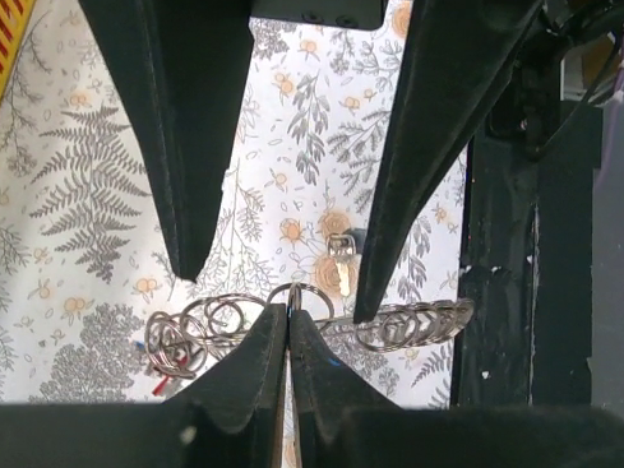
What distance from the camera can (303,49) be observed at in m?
0.48

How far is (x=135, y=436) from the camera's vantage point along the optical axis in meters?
0.03

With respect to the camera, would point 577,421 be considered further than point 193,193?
No

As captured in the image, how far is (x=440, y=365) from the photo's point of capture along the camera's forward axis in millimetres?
427

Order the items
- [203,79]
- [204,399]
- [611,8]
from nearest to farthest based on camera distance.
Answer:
[204,399] → [203,79] → [611,8]

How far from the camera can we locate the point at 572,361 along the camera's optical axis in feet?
1.45

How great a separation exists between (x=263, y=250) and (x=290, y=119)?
0.409ft

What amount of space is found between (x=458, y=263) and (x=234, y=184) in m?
0.21

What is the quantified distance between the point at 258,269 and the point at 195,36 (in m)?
0.32

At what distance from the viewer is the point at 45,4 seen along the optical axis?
45.7 cm

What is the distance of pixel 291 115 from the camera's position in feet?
1.52

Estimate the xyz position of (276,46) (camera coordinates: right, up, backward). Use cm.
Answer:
(-3.4, 17.6, -47.6)

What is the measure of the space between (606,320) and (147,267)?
0.41 m

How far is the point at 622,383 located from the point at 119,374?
43.5 cm

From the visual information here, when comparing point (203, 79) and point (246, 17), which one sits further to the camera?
point (246, 17)

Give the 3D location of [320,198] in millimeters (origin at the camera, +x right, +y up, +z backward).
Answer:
(8, 31, -448)

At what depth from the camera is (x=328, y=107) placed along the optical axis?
0.47 m

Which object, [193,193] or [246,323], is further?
[246,323]

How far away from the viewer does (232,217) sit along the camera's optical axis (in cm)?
43.4

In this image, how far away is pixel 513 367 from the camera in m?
0.44

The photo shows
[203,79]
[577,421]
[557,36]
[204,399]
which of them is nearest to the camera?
[577,421]

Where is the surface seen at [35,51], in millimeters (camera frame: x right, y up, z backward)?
(-250, 164, -446)

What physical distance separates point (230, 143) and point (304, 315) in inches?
2.07
